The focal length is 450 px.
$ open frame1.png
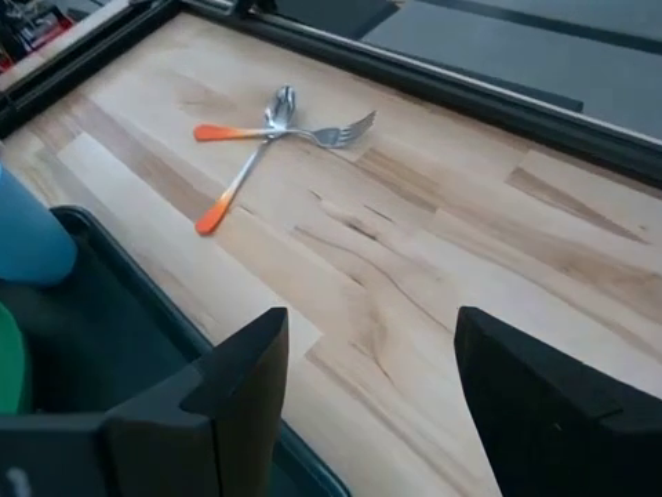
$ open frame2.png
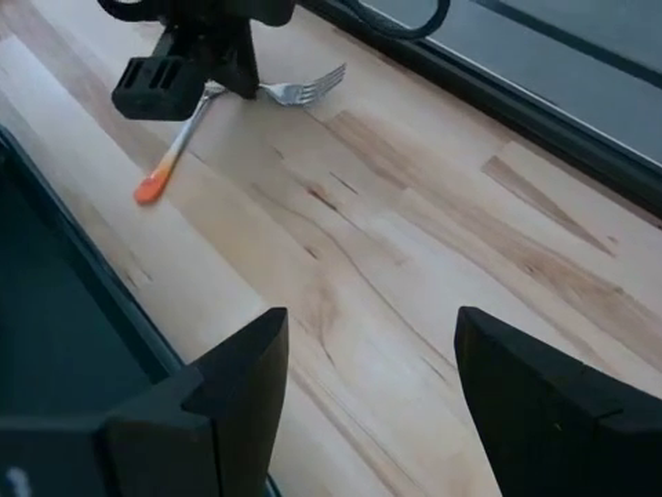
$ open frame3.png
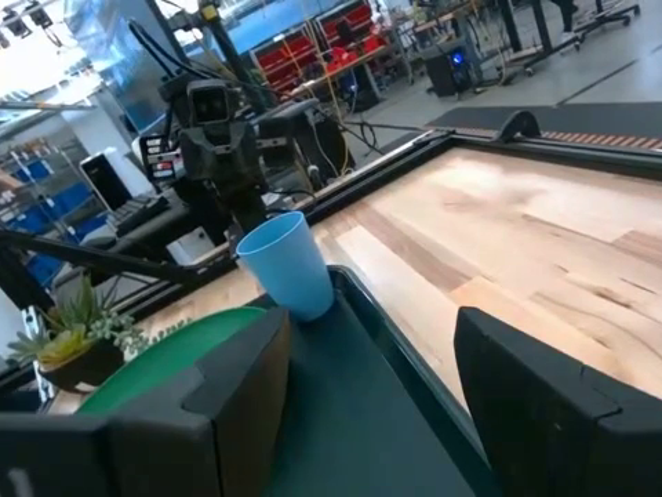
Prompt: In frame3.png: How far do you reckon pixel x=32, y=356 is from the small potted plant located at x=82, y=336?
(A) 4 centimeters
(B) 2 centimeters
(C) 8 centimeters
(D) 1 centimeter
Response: C

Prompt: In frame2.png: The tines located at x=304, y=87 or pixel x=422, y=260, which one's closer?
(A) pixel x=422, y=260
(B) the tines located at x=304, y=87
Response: A

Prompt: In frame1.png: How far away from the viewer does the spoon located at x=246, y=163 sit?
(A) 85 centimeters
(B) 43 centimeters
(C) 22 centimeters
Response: B

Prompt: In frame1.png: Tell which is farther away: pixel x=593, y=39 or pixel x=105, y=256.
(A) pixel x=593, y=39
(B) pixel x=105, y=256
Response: A

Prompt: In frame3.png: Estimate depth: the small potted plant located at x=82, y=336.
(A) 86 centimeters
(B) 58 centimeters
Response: B

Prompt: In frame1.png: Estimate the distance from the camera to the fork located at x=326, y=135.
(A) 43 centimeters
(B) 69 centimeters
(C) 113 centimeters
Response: A

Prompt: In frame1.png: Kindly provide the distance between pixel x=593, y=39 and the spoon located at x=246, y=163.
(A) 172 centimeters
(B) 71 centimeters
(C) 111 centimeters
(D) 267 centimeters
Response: A

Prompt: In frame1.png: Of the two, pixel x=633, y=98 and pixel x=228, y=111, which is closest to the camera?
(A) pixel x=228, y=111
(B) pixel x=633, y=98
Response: A

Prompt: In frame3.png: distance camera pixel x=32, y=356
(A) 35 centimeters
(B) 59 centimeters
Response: B

